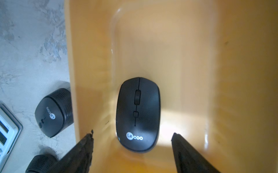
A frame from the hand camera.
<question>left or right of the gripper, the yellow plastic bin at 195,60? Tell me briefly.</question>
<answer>It's right for the yellow plastic bin at 195,60.</answer>
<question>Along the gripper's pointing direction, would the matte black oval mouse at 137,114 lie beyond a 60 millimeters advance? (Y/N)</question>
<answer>N</answer>
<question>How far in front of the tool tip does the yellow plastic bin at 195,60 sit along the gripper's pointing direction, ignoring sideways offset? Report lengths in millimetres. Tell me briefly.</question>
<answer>About 57 millimeters, forward only.</answer>
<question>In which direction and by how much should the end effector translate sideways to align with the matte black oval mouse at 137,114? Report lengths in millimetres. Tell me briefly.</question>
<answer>Probably 3 millimeters right.</answer>
